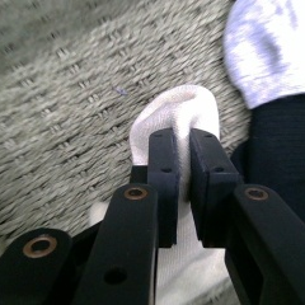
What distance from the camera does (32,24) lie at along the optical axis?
0.500 ft

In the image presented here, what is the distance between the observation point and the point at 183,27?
156 mm

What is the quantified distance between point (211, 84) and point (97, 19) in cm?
7.4

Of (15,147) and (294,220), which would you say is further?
(15,147)

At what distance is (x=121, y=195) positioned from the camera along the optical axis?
0.247 feet

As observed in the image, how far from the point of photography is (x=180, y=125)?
0.382 feet

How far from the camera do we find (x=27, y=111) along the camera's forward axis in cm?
15.4

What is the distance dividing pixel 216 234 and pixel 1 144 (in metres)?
0.126

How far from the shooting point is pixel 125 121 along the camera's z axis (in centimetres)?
15.7

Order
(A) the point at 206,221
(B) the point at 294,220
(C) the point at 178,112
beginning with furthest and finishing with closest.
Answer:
(C) the point at 178,112 → (A) the point at 206,221 → (B) the point at 294,220

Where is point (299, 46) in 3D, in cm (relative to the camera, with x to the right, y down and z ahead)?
(7.5, -5.4, 13.7)

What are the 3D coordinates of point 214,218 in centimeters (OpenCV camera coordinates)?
(1.9, 2.0, 8.4)

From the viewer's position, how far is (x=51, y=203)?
15.5cm

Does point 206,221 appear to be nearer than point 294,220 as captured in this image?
No

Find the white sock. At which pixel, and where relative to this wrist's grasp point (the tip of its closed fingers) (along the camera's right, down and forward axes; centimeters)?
(173, 115), offset (-0.5, -1.8, 0.7)

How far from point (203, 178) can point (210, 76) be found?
93mm

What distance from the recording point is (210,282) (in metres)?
0.145
